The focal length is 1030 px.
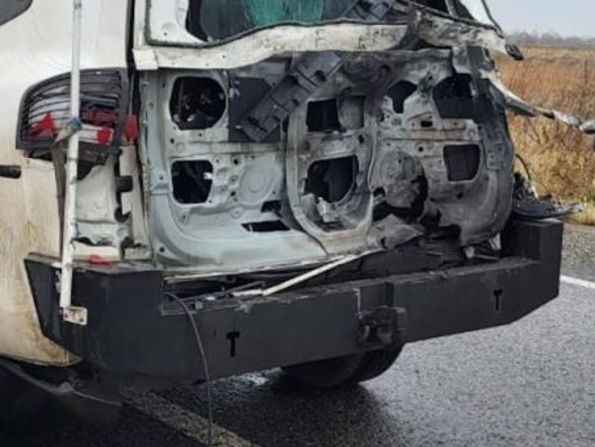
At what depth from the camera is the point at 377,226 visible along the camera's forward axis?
3635 mm

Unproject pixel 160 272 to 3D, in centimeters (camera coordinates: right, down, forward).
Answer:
(-38, 13, 284)

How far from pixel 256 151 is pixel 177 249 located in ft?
1.44

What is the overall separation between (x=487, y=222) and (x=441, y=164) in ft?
0.90

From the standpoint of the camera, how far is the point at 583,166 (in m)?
10.2

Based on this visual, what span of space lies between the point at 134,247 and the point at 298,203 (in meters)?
0.66

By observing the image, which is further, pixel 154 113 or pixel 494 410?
pixel 494 410

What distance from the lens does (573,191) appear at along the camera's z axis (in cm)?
993

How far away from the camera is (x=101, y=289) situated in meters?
2.74

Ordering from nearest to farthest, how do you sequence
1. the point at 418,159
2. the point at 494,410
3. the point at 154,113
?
the point at 154,113 → the point at 418,159 → the point at 494,410

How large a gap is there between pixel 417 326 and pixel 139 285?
3.33 ft

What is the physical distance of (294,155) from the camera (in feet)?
11.2

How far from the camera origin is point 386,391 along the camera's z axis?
4.52 m

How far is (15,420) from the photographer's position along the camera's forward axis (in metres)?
3.86

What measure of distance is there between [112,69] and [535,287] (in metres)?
1.79

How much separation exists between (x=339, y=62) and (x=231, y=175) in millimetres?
498

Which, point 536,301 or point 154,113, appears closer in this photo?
point 154,113

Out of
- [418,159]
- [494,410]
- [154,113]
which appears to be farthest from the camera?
[494,410]

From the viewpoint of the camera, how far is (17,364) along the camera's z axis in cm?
318

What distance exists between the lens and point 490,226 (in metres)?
3.80

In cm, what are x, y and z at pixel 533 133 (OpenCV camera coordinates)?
(250, -96, 1097)

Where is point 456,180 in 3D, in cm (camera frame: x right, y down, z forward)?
(58, -16, 380)
